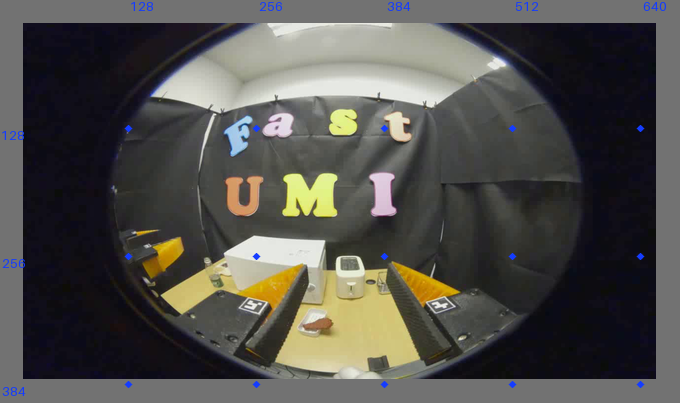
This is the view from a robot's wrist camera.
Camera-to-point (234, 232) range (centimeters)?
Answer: 100.1
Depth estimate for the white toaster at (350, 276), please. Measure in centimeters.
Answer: 59.6
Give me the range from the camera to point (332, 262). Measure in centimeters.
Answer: 101.8
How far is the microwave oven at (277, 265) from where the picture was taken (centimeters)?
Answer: 52.3
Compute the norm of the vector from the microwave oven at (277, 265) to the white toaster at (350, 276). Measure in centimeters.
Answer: 30.1
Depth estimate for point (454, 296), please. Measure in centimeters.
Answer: 6.3
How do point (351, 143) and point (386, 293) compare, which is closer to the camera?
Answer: point (386, 293)
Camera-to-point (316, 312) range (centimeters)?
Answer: 47.7
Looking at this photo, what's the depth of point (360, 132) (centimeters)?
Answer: 98.8
